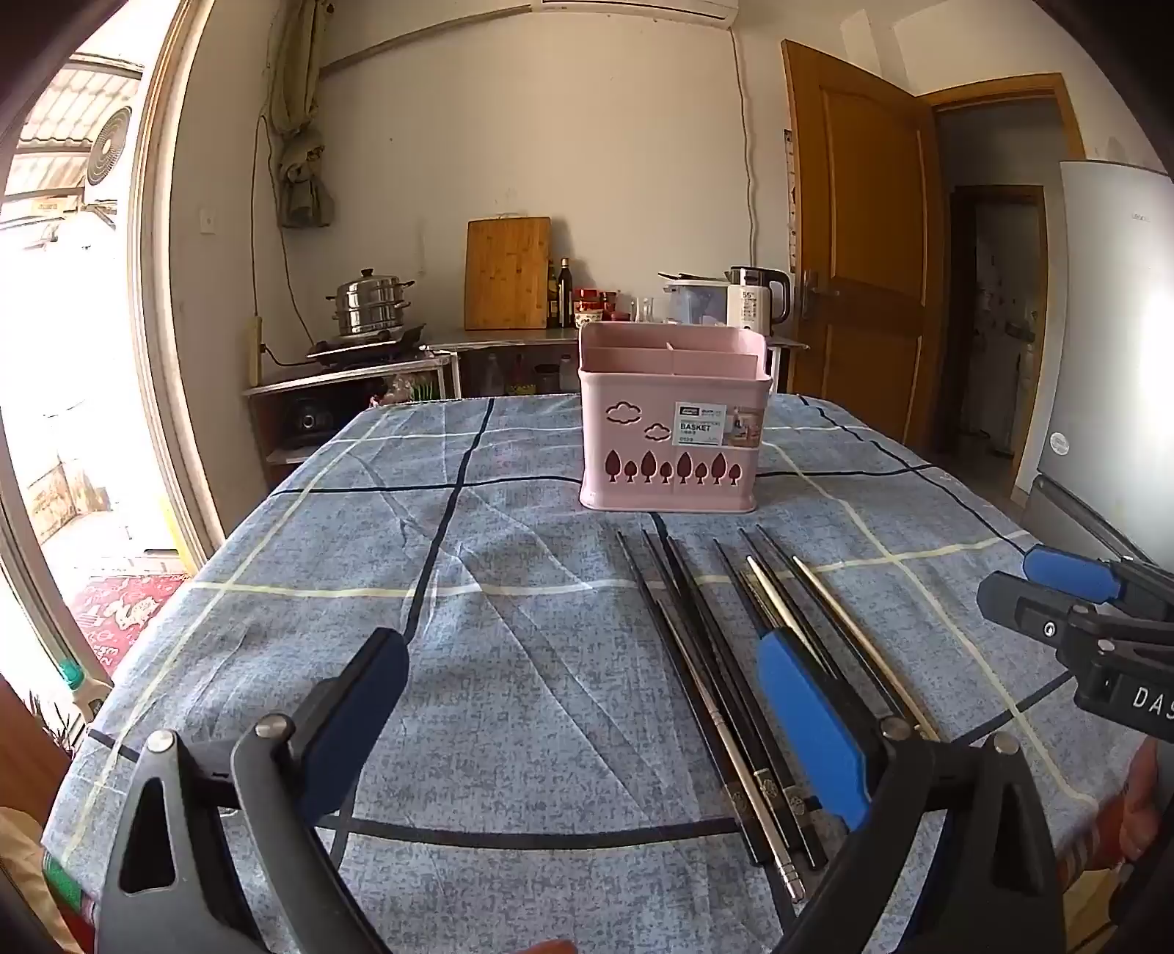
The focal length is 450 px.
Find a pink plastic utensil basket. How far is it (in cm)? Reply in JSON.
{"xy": [668, 439], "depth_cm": 32.9}
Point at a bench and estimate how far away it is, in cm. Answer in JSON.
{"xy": [513, 660], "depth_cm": 21.1}
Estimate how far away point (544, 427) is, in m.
0.529
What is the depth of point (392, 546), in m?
0.304
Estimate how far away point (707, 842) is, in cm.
12.6
